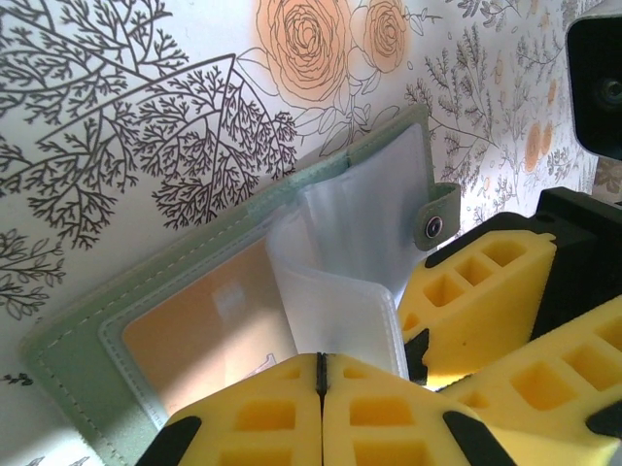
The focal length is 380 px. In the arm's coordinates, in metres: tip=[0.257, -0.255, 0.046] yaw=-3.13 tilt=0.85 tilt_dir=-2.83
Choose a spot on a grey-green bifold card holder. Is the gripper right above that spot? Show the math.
Grey-green bifold card holder: at (325, 220)
Spot straight below the gripper: (241, 330)
Gap right in the image ≈ 0.032 m
Gap up in the image ≈ 0.030 m
Image right, in the arm's axes = (cos(yaw), sin(yaw)) = (cos(-3.13), sin(-3.13)) = (-1.000, -0.012)
Image up, in the arm's axes = (-sin(yaw), cos(yaw)) = (0.012, -1.000)
Move = gap right · image right + gap up · image up = 0.032 · (-1.000, -0.012) + 0.030 · (0.012, -1.000) = (-0.032, -0.030) m
Goal = tip + move = (0.257, -0.255) + (-0.032, -0.030) = (0.225, -0.285) m
Length of the move = √((-0.032)² + (-0.030)²) = 0.044 m
Lined up (within 0.02 m)? 0.044 ≥ 0.02, so no
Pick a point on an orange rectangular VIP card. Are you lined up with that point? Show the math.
Orange rectangular VIP card: at (219, 332)
Spot straight below the gripper: (241, 330)
Gap right in the image ≈ -0.008 m
Gap up in the image ≈ 0.002 m
Image right, in the arm's axes = (cos(yaw), sin(yaw)) = (cos(-3.13), sin(-3.13)) = (-1.000, -0.012)
Image up, in the arm's axes = (-sin(yaw), cos(yaw)) = (0.012, -1.000)
Move = gap right · image right + gap up · image up = -0.008 · (-1.000, -0.012) + 0.002 · (0.012, -1.000) = (0.008, -0.002) m
Goal = tip + move = (0.257, -0.255) + (0.008, -0.002) = (0.265, -0.257) m
Length of the move = √(0.008² + (-0.002)²) = 0.008 m
Lined up (within 0.02 m)? 0.008 < 0.02, so yes
